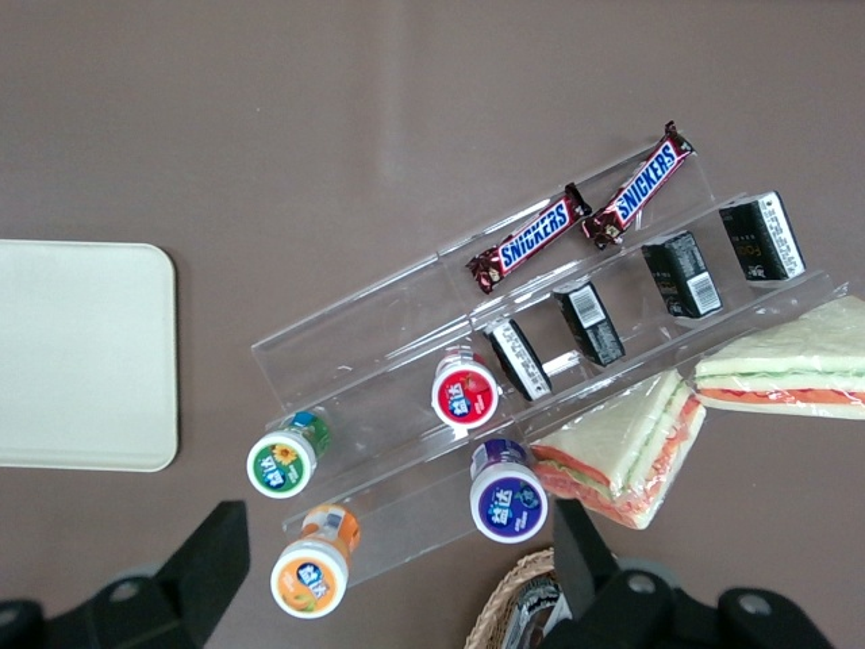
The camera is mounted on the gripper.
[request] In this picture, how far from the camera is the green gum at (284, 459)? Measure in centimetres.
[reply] Roughly 43.7 centimetres.
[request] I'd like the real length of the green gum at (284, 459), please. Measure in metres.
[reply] Looks like 0.090 metres.
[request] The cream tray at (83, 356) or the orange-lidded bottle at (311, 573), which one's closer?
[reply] That's the orange-lidded bottle.
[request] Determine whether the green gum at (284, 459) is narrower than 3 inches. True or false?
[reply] True.
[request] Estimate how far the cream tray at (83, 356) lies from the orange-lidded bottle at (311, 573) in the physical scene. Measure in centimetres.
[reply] roughly 42.1 centimetres
